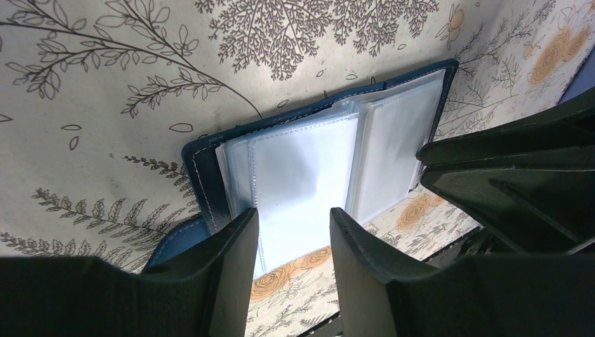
how far between point x=394, y=16 and point x=363, y=290
(in metres) Leave out the unit.
0.12
how far between point x=122, y=163 and point x=133, y=249
(in metres) Leave out the unit.
0.04
how far between point x=330, y=99 and point x=440, y=24
(in metres) Leave out the unit.
0.08
Please determine whether point x=122, y=163 is closer to the camera than point x=440, y=24.
Yes
Point x=394, y=16 or point x=363, y=290, which one's closer?
point x=363, y=290
Checking: how far is point x=330, y=99 from my camera right now? (in metres) Leave out the unit.
0.14
Need depth of point x=133, y=249 from the camera. (in metres) Leave out the unit.
0.13
